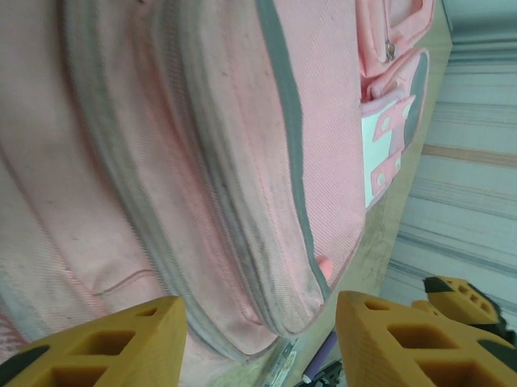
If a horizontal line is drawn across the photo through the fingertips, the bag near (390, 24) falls above it.
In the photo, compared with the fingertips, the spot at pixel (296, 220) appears higher.
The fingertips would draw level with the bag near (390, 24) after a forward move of 8 inches.
